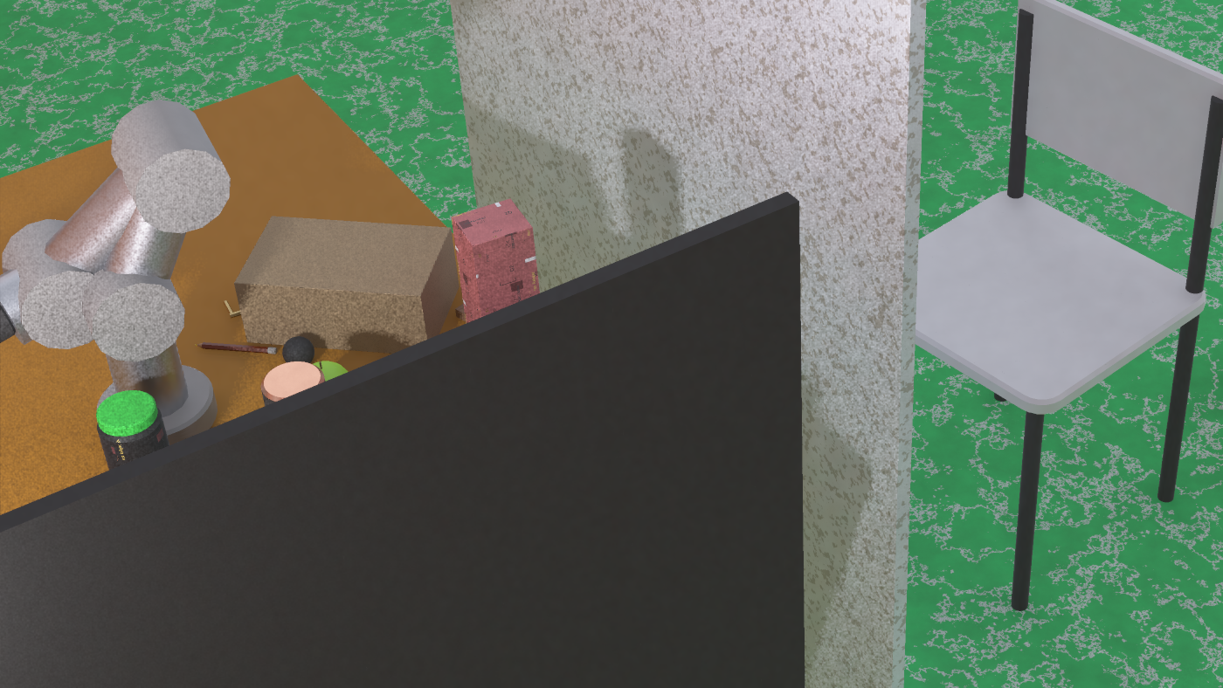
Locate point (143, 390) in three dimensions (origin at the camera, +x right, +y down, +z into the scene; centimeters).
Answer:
(-55.3, 5.5, 244.1)

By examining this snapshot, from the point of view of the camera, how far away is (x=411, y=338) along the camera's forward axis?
2.571m

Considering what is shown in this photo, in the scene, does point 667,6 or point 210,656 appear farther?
point 667,6

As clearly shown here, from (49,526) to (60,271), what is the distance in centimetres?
73.8

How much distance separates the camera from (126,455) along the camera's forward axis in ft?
7.659

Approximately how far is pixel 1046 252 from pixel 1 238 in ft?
5.488

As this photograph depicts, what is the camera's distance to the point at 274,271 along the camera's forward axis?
2585mm

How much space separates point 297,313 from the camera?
258.3 centimetres

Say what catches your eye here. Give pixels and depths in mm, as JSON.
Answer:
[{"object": "ball", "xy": [298, 350], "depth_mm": 2558}, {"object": "box", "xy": [494, 258], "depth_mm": 2463}]

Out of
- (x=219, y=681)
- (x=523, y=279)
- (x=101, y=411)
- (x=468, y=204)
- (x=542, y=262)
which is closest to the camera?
(x=219, y=681)

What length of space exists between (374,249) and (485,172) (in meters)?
0.800

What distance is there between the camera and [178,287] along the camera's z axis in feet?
8.973

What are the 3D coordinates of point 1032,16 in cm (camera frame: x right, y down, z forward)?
(68.0, -53.1, 333.8)

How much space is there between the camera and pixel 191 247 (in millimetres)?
2805

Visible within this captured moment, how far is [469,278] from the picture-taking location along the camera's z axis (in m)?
2.501

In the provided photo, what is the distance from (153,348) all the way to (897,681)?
1.085 meters

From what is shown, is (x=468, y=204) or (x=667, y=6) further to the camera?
(x=468, y=204)

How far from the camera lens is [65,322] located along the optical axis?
2382 millimetres
